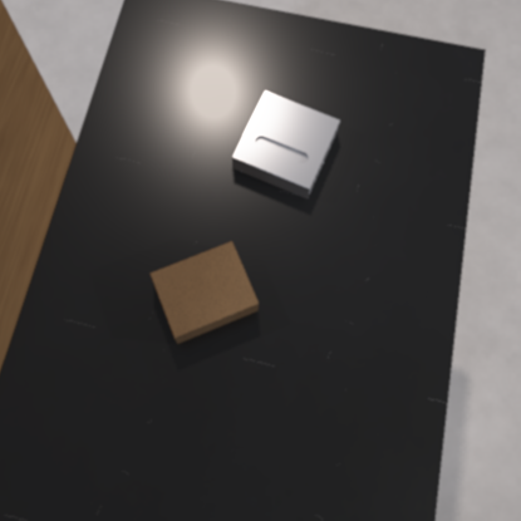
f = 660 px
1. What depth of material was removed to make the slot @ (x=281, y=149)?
about 5 millimetres
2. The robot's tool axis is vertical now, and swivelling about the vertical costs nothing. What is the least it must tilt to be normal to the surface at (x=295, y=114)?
about 0 deg
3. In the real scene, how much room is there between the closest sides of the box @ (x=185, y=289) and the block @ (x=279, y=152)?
about 103 millimetres
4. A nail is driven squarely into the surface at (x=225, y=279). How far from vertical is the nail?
about 0 deg
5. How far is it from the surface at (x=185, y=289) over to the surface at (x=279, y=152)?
about 213 millimetres
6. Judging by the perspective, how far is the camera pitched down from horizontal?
about 74 deg
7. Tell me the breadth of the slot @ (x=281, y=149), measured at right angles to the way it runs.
about 16 millimetres
